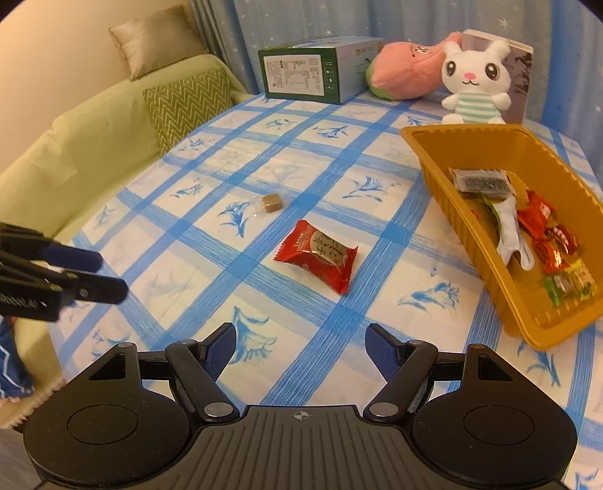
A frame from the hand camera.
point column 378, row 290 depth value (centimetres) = 24.1
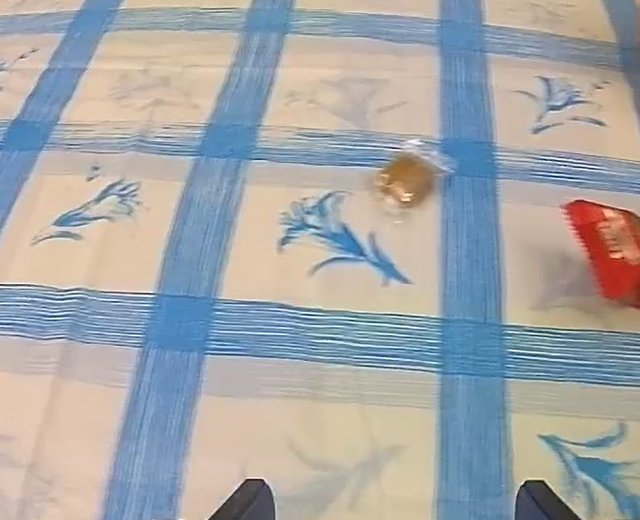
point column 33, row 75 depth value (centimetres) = 39.9
